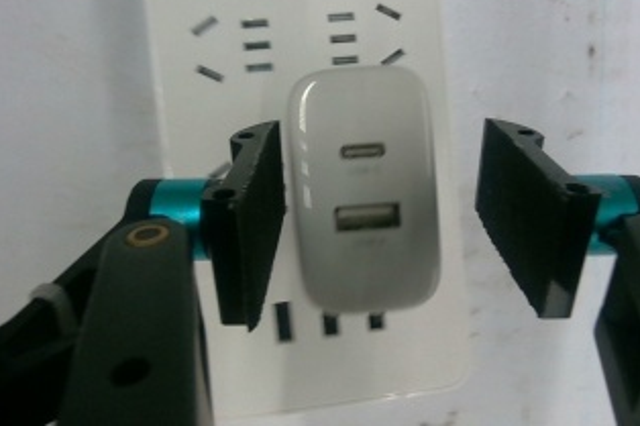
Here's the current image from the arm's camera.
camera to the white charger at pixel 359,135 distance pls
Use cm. 8.9 cm, roughly.
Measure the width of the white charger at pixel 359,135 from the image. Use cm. Roughly 2.9 cm.
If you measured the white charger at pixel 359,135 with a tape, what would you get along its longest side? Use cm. I'd say 5.1 cm.
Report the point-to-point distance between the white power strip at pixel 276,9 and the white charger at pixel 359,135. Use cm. I'd say 6.2 cm.
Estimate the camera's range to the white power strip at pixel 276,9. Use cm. 12.9 cm from the camera.
